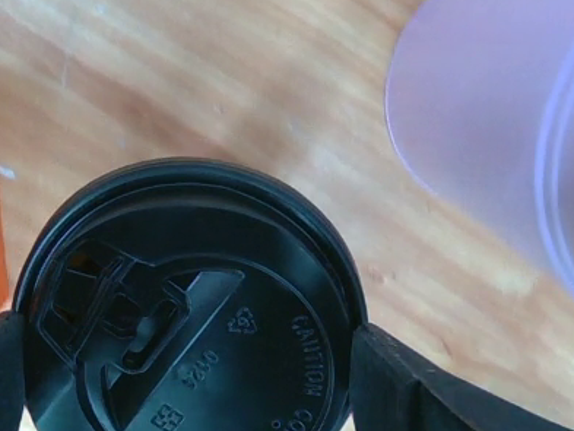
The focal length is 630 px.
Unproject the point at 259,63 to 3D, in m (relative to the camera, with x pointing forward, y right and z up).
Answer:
(0.271, -0.013, 0.064)

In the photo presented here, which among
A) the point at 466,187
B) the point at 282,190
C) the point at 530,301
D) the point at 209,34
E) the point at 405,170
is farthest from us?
the point at 530,301

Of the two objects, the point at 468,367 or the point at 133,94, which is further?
the point at 468,367

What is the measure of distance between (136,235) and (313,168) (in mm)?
166

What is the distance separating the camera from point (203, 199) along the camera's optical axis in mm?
129

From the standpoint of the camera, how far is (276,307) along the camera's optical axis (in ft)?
0.44

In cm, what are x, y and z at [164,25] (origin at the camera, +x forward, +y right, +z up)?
(26.3, -5.2, 7.9)

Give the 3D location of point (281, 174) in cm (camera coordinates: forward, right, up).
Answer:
(28.6, -0.4, 1.8)

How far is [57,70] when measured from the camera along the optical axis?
0.863 ft

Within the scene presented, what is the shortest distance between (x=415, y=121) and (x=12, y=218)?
181mm

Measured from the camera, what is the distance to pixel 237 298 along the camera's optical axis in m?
0.13

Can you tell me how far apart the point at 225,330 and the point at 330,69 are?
0.555 ft

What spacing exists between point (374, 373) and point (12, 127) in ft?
0.69

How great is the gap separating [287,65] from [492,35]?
0.10 m

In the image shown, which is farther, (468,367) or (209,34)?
(468,367)

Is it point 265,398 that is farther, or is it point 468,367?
point 468,367

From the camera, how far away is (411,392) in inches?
3.94

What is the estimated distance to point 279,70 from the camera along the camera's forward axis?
0.27m

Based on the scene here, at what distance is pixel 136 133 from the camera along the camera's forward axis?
274 mm

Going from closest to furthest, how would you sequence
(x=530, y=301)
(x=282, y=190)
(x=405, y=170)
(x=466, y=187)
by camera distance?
(x=282, y=190)
(x=466, y=187)
(x=405, y=170)
(x=530, y=301)

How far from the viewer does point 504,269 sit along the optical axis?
309mm

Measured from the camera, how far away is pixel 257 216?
0.13 meters

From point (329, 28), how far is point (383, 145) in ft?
0.18
